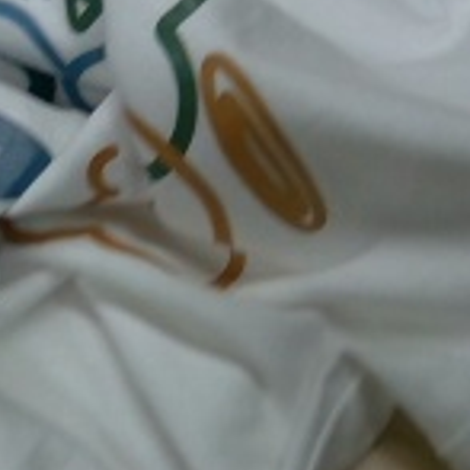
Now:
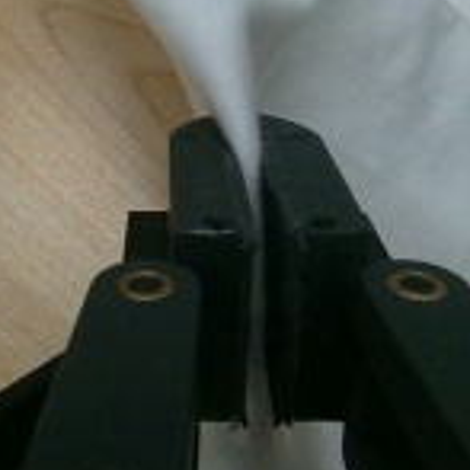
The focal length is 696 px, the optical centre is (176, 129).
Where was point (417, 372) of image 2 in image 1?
on the gripper
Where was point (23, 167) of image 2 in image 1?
out of view
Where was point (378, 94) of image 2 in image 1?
out of view
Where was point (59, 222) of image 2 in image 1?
out of view
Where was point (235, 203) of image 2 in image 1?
on the gripper
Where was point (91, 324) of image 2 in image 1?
on the gripper
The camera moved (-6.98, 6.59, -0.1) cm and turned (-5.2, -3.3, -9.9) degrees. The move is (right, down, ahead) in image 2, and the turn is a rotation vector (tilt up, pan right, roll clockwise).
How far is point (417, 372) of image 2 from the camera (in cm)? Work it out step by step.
In image 1: it moves with the camera, so can't triangulate
Estimated depth ~ 5.9 cm
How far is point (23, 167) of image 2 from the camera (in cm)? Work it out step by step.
In image 1: out of view, so can't triangulate
Estimated depth ~ 13.4 cm
